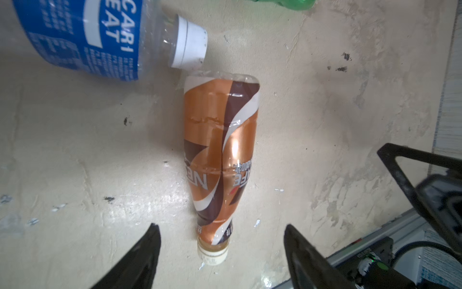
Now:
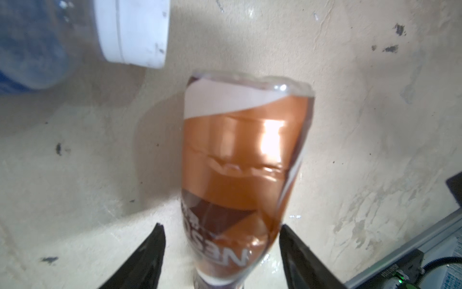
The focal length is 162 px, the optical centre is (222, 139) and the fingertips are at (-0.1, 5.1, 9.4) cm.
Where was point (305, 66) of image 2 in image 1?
[281, 78]
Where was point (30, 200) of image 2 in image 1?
[104, 154]
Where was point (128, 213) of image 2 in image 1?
[162, 170]
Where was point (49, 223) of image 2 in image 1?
[113, 172]
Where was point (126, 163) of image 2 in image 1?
[164, 134]
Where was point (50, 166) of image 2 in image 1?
[119, 132]
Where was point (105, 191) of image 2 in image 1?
[149, 152]
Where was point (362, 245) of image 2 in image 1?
[337, 224]
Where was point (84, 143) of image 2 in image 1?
[140, 119]
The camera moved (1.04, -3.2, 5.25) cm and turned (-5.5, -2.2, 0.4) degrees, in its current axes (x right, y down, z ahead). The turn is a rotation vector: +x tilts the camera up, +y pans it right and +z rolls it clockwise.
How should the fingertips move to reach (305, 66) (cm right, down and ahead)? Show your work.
Match in image 1: (281, 78)
Lens distortion: small
With the camera's turn undone = (281, 78) rotated by (5.5, 2.2, -0.4) degrees = (290, 58)
Parallax in x = 290 - 305 = -15 px
Pixels from centre = 290 - 222 = 68 px
Depth = (focal length · move right - pixels from centre · move ahead) / parallax = (162 · 1.04 - 68 · 5.25) / (-15) = (168.48 - 357) / (-15) = -188.52 / (-15) = 12.6 cm
Right of the camera ≈ 6.5 cm
Down from the camera ≈ -5.3 cm
From the fingertips = (right, down, depth) - fingertips = (6.5, -5.3, 12.6) - (-0.1, 5.1, 9.4) = (6.6, -10.4, 3.2) cm
Is that point where the fingertips would close? no
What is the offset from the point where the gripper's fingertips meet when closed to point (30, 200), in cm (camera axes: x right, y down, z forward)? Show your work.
Match in image 1: (104, 154)
Lens distortion: small
With the camera's turn undone = (104, 154) rotated by (5.5, 2.2, -0.4) degrees = (114, 139)
Parallax in x = 114 - 30 = 84 px
Pixels from centre = 114 - 222 = -108 px
Depth = (focal length · move right - pixels from centre · move ahead) / parallax = (162 · 1.04 - (-108) · 5.25) / 84 = (168.48 - (-567)) / 84 = 735.48 / 84 = 8.8 cm
Right of the camera ≈ -10.5 cm
Down from the camera ≈ 3.1 cm
From the fingertips = (right, down, depth) - fingertips = (-10.5, 3.1, 8.8) - (-0.1, 5.1, 9.4) = (-10.4, -2.0, -0.6) cm
Is that point where the fingertips would close? no
